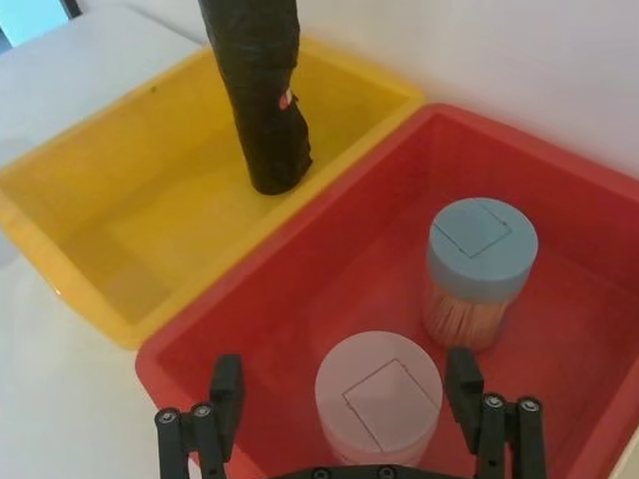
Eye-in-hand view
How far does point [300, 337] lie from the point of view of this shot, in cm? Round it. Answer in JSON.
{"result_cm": 29}
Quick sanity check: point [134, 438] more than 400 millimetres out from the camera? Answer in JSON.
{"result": false}
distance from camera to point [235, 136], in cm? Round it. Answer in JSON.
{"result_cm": 41}
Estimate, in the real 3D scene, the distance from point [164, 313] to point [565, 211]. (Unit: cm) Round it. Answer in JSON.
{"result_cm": 23}
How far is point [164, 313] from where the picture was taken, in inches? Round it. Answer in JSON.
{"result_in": 9}
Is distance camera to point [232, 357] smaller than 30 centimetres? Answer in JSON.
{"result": true}
